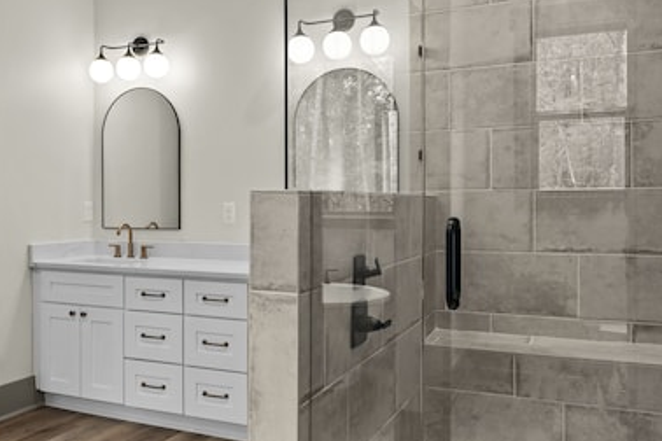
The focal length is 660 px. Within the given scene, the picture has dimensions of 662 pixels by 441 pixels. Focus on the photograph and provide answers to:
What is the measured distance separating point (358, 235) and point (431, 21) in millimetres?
620

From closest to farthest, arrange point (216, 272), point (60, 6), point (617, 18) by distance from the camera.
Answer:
point (617, 18)
point (216, 272)
point (60, 6)

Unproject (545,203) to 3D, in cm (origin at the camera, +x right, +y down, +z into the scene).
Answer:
(53, -4, 172)

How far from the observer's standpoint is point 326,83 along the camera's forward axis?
1.89 metres

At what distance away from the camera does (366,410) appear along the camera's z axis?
1672 mm

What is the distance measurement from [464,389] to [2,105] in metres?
2.80

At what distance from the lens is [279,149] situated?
3.57 m

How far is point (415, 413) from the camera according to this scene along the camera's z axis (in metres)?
1.77

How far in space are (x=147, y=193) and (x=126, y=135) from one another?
0.39m

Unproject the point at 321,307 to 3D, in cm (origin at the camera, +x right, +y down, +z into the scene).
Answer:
(-3, 20, 155)

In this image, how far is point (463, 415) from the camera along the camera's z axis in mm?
1799

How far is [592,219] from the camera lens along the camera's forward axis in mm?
1675

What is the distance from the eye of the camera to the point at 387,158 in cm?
181

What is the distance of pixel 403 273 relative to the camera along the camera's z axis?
1758 mm

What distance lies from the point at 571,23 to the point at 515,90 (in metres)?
0.20

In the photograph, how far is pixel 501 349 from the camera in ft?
5.83

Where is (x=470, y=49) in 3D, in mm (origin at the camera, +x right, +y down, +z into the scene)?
(360, -448, 1762)

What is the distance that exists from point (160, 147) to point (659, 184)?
9.37 feet

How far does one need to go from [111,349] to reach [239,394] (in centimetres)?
75

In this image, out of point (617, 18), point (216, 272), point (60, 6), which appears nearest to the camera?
point (617, 18)

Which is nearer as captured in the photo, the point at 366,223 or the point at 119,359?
the point at 366,223

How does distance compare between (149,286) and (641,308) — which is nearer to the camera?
(641,308)

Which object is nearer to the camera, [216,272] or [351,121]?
[351,121]
